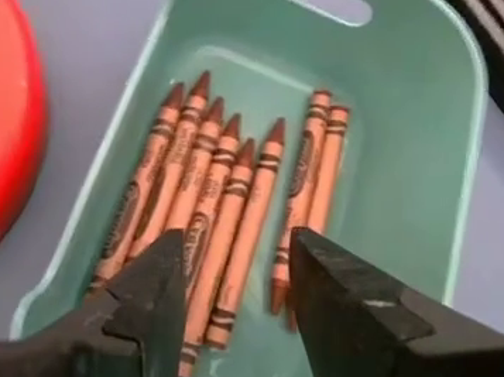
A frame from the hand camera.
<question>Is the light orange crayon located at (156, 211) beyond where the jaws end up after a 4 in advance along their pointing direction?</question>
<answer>nope</answer>
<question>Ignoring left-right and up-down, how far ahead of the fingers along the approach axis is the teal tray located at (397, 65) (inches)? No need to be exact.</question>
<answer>approximately 3 in</answer>
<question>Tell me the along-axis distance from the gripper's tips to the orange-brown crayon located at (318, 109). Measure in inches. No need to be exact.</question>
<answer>approximately 4 in</answer>
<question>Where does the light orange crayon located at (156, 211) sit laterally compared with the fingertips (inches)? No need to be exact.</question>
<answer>left by 1 in</answer>
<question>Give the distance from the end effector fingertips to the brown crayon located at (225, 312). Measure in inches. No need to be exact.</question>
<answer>approximately 2 in</answer>
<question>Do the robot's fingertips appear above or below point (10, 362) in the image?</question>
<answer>above</answer>
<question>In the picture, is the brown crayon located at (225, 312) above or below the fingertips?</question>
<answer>below</answer>
